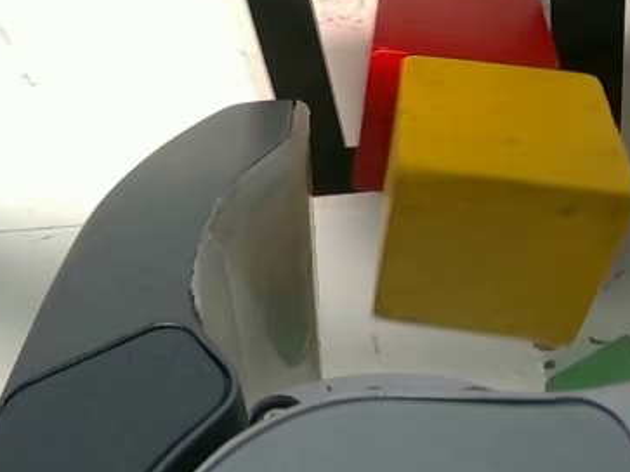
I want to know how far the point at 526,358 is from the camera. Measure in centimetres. 26.6 centimetres
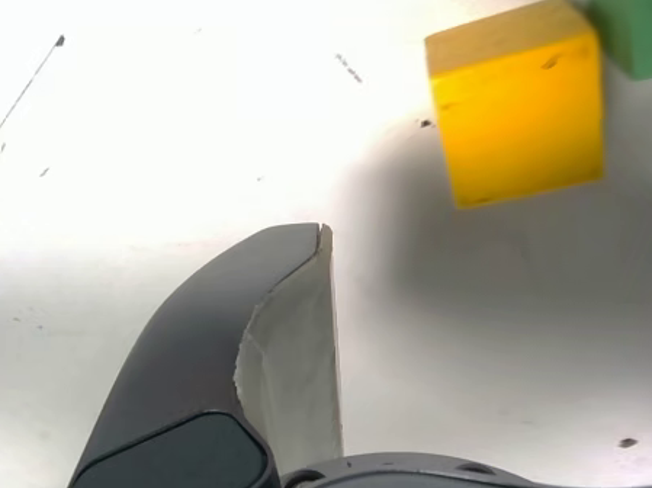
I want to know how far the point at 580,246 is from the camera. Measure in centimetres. 21.2 centimetres
